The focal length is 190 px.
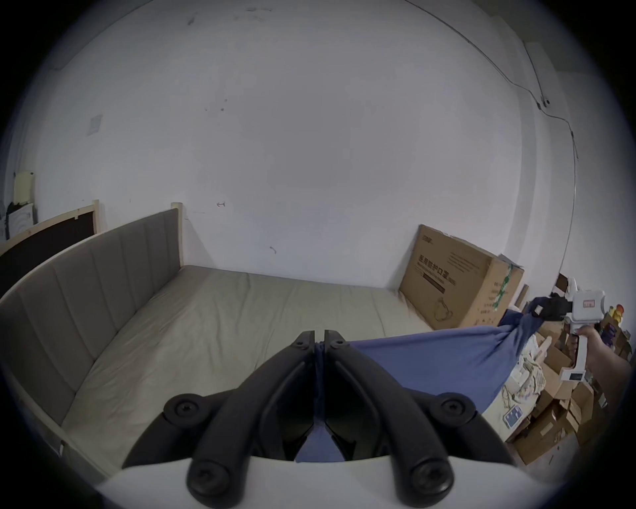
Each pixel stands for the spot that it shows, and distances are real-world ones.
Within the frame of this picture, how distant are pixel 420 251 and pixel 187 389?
4.536ft

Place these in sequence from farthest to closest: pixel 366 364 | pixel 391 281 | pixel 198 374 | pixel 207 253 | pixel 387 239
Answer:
1. pixel 391 281
2. pixel 387 239
3. pixel 207 253
4. pixel 198 374
5. pixel 366 364

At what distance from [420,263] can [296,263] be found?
812 mm

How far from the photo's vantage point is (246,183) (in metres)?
0.926

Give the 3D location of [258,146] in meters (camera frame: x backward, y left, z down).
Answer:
(-0.864, 0.320, -0.579)

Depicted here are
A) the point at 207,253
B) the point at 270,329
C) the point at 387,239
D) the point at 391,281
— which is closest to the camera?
the point at 270,329

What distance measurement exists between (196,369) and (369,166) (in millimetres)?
1232

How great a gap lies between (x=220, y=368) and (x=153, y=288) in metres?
0.557

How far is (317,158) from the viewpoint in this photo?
938mm

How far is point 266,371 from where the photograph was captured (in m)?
0.068

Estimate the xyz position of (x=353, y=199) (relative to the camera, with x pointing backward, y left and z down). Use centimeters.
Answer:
(-105.0, -20.5, -32.6)

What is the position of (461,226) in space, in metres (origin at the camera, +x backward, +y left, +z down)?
(-1.237, -1.162, -0.238)

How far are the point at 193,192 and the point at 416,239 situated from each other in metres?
1.453

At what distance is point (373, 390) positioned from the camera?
0.056m

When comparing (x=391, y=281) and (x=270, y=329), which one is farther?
(x=391, y=281)

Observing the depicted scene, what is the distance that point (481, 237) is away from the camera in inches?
52.06

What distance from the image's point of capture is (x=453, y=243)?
0.871 metres

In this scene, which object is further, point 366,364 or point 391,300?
point 391,300

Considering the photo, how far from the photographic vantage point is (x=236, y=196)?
0.941 m

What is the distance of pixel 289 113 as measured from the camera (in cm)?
82.0

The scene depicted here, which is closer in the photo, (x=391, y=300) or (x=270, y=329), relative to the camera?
(x=270, y=329)

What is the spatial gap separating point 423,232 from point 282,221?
91.3 centimetres

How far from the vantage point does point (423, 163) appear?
3.347 ft
